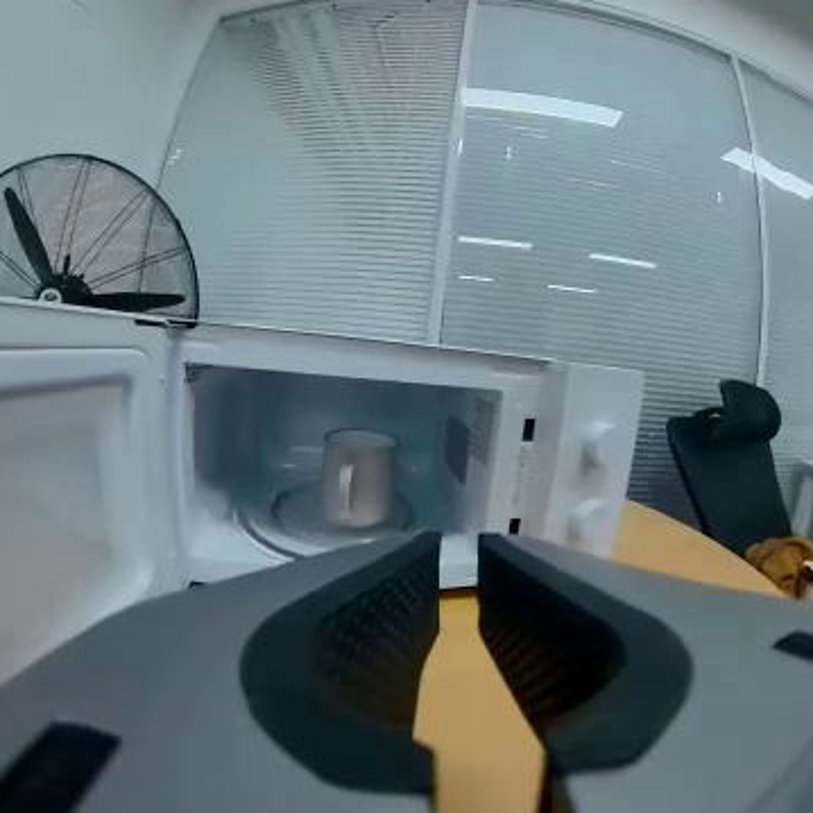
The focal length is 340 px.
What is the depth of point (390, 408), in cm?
54.0
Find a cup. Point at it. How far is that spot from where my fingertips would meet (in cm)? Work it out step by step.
Where the fingertips would meet: pixel (476, 529), depth ≈ 11.0 cm
Cup: pixel (354, 456), depth ≈ 33.7 cm
Forward = object depth − fingertip depth = 33.7 − 11.0 = 22.7 cm
Right of the fingertips ≈ -10.9 cm
Down from the fingertips ≈ 3.3 cm
Straight-line distance = √(forward² + right² + down²) = √(22.7² + (-10.9)² + 3.3²) = 25.4 cm
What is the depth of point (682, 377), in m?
0.938
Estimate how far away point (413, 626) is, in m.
0.092
